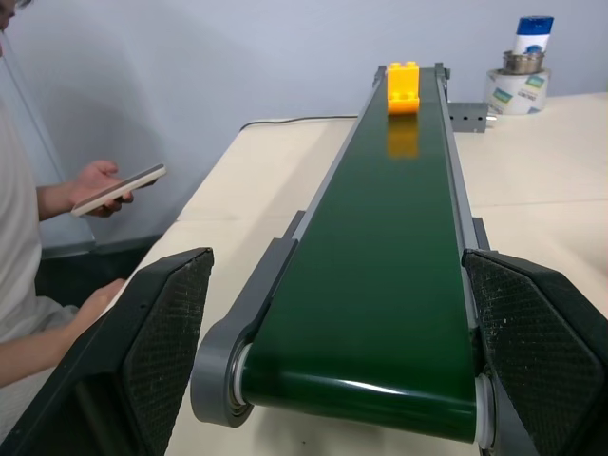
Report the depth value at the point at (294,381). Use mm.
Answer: 126
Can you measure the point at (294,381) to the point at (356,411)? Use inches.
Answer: 0.9
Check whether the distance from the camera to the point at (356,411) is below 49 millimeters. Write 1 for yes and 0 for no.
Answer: 0
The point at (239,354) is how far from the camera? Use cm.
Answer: 13.6
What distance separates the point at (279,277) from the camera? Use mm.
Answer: 173
